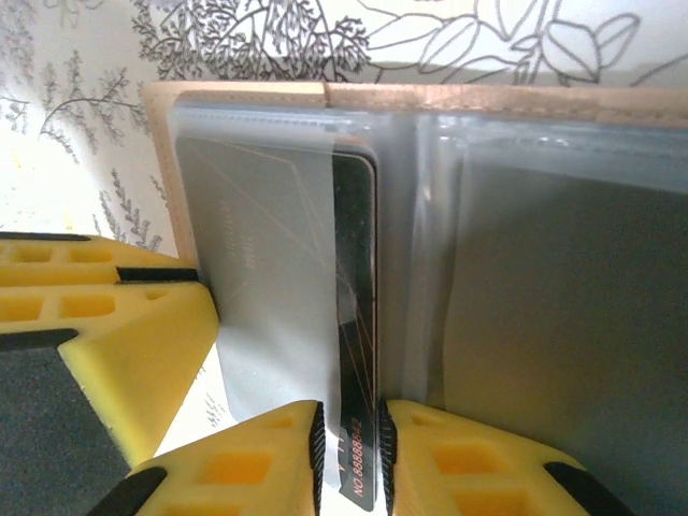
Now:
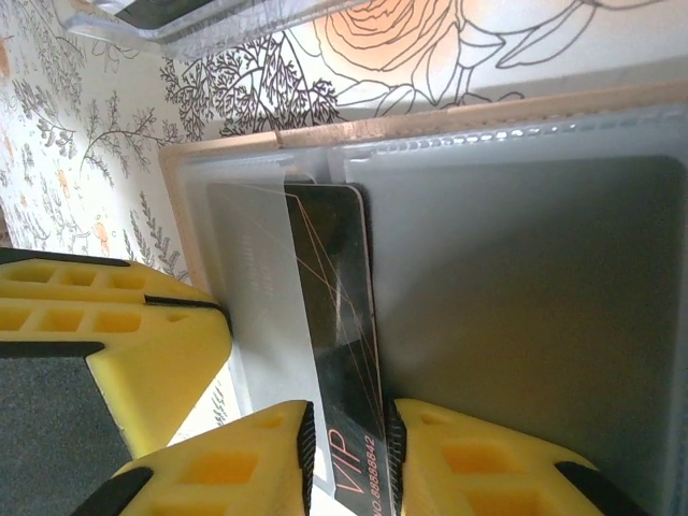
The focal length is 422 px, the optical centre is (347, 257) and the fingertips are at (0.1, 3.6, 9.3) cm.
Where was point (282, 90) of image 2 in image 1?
[293, 35]
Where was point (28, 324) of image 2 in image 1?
out of view
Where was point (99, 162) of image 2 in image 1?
[60, 137]
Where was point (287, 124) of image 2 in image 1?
[300, 77]
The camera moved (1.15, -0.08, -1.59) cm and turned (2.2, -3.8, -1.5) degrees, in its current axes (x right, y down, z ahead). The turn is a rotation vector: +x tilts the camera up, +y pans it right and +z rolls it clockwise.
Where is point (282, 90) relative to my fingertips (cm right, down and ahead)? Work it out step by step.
In image 1: (293, 35)
Lens distortion: small
With the camera's turn undone = (293, 35) rotated by (-2.2, 3.8, 1.5) degrees = (327, 56)
Parallax in x = 327 - 282 = 45 px
Pixels from centre = 327 - 347 = -20 px
Depth = (focal length * move right - pixels from centre * move ahead) / parallax = (422 * 1.15 - (-20) * (-1.59)) / 45 = (485.3 - 31.8) / 45 = 453.5 / 45 = 10.1 cm
Right of the camera = (x - centre x) * depth / focal length = (282 - 347) * 10.1 / 422 = -1.6 cm
Down from the camera = (y - centre y) * depth / focal length = (90 - 257) * 10.1 / 422 = -4.0 cm
Offset = (right, down, depth) - fingertips = (-1.6, -4.0, 10.1) - (0.1, 3.6, 9.3) = (-1.7, -7.6, 0.8) cm
Between the fingers? no
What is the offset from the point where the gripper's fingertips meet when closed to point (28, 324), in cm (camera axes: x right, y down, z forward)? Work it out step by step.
In image 1: out of view, so can't triangulate
Depth ~ 9.5 cm
Right of the camera = (x - centre x) * depth / focal length = (28 - 347) * 9.5 / 422 = -7.2 cm
Down from the camera = (y - centre y) * depth / focal length = (324 - 257) * 9.5 / 422 = 1.5 cm
Offset = (right, down, depth) - fingertips = (-7.2, 1.5, 9.5) - (0.1, 3.6, 9.3) = (-7.3, -2.1, 0.2) cm
Between the fingers? no
